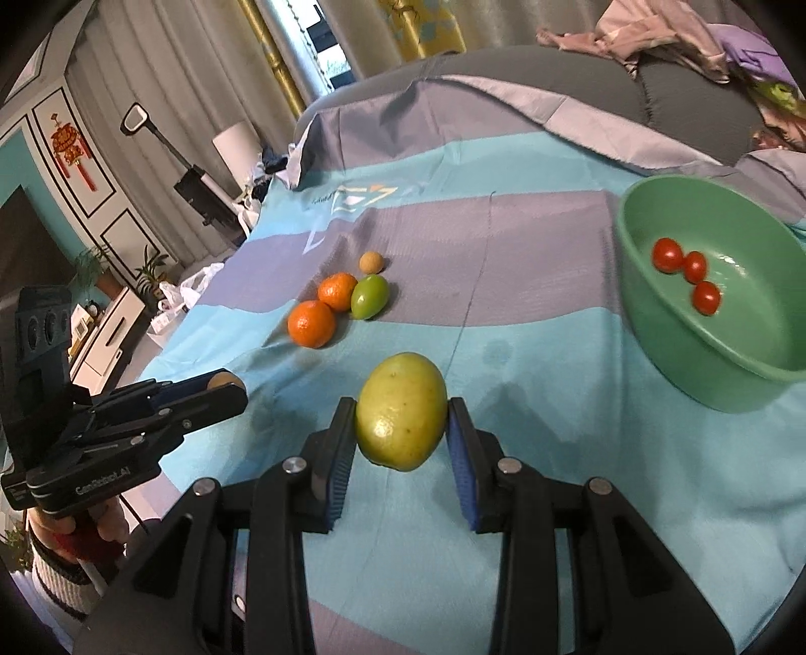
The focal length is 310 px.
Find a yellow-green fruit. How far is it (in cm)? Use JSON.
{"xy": [401, 412], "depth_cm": 10.0}
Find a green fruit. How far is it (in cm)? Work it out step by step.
Pixel: (371, 294)
Edge pixels: (370, 275), (370, 317)
Size in pixels = 317 - 275 = 42 px
Physical size ≈ 4.0 cm
Distance from the camera = focal length × physical size / size in pixels = 310 × 4.0 / 42 = 29.5 cm
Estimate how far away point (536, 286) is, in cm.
23.1
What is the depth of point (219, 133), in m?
1.044
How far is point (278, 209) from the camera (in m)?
0.586
